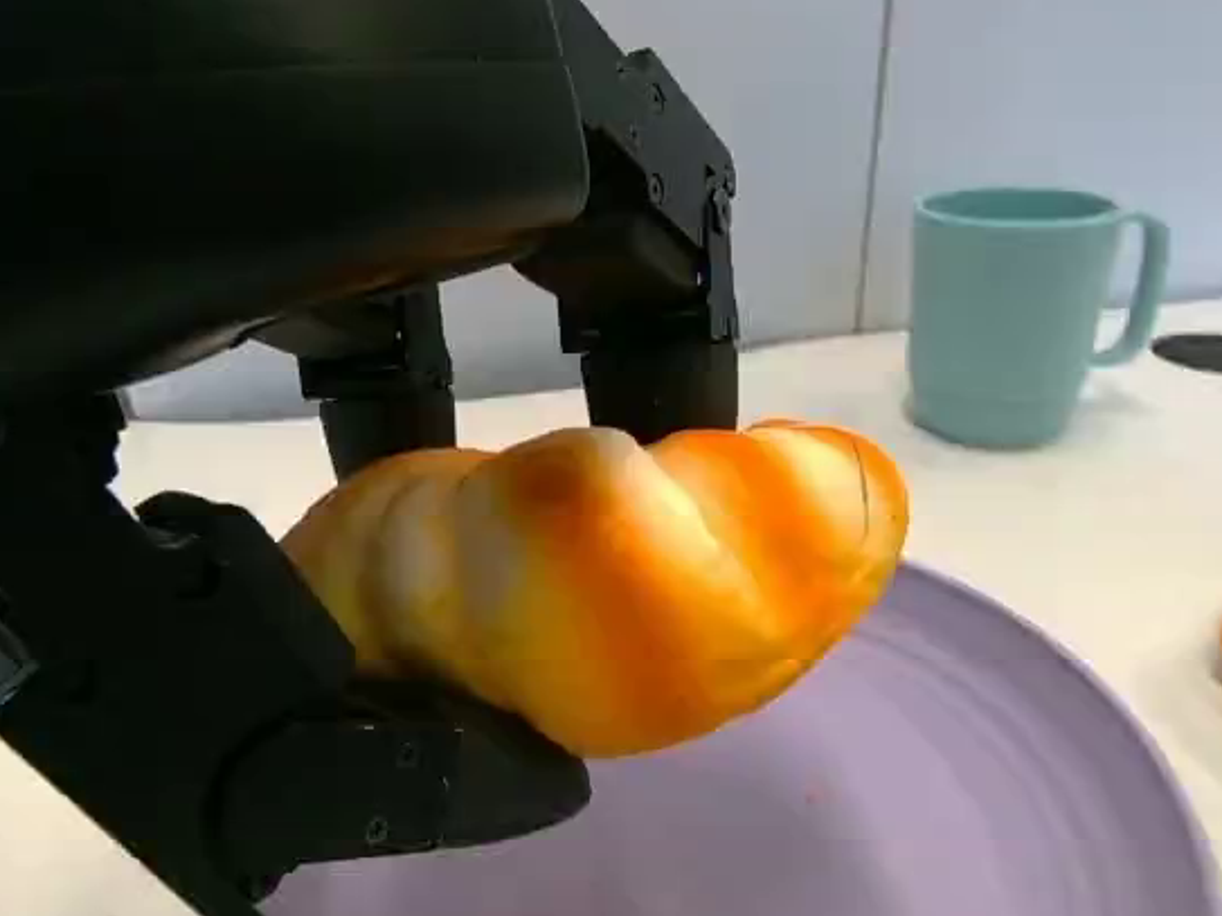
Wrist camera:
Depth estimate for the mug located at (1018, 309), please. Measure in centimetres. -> 27.9 cm
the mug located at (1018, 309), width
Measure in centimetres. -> 8.2 cm
